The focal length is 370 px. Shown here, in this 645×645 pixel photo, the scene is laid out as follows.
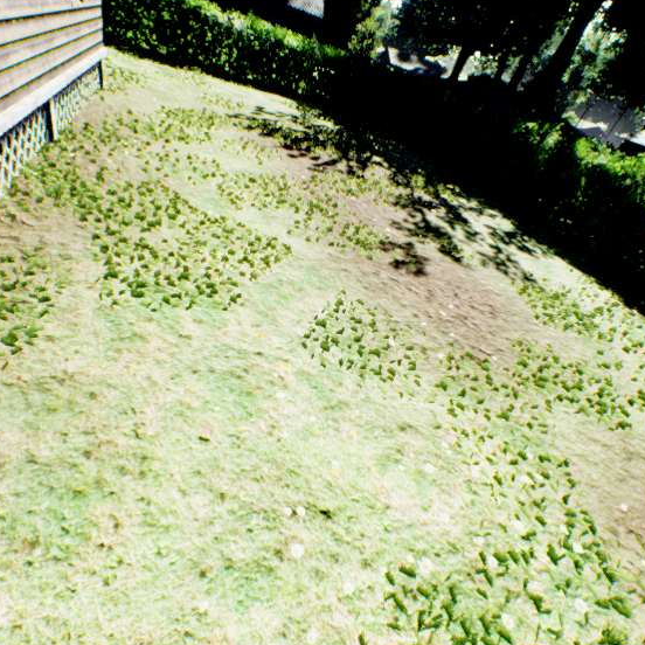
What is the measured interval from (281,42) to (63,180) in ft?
51.1

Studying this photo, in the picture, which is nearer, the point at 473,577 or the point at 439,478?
the point at 473,577

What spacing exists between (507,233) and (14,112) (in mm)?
9767

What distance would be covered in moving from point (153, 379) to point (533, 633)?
10.6ft

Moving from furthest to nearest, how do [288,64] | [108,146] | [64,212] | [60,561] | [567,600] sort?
[288,64], [108,146], [64,212], [567,600], [60,561]

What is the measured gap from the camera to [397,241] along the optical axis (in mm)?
7103

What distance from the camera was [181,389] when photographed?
3161 millimetres

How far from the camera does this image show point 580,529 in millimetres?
3094

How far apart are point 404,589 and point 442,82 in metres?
39.2

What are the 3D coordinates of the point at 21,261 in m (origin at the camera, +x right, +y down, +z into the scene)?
(-3.12, -0.64, 3.86)

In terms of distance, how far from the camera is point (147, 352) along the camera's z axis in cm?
335

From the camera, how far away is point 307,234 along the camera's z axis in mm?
6247

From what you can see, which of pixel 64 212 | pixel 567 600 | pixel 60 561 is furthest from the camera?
pixel 64 212

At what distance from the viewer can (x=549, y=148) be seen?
10.7 metres

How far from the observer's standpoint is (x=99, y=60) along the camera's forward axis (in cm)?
867

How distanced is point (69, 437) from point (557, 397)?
4.86 m

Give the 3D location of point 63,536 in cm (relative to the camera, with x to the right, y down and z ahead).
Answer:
(-149, 123, 216)

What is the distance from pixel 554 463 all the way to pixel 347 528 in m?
2.31

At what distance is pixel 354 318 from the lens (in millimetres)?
4715

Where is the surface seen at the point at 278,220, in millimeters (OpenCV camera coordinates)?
(-758, -1763, 6420)

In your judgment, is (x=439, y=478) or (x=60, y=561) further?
(x=439, y=478)

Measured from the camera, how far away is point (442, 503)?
9.90ft

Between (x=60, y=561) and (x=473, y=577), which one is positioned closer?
(x=60, y=561)
